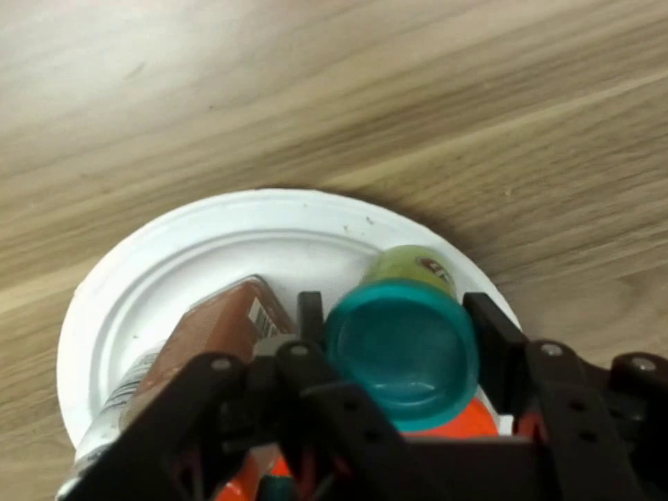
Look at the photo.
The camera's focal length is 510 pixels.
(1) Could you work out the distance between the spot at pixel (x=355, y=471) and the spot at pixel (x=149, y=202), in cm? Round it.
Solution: 17cm
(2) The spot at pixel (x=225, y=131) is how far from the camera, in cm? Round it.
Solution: 21cm
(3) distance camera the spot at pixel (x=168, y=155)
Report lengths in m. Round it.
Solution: 0.21m
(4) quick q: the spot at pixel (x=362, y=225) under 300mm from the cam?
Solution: Yes
